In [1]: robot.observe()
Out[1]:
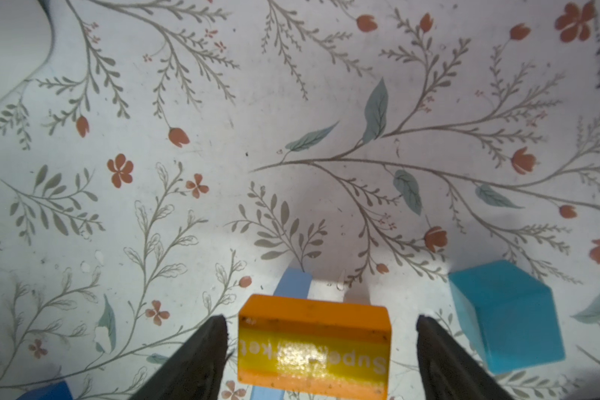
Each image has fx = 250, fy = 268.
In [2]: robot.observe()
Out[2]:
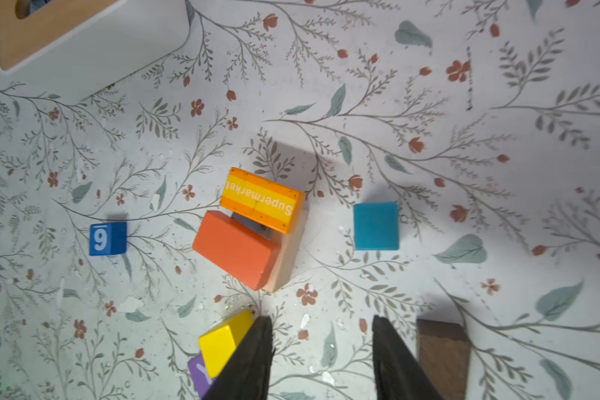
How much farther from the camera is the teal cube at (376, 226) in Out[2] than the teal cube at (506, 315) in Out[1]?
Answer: 0.068 m
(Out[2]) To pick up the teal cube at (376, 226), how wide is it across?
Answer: 0.029 m
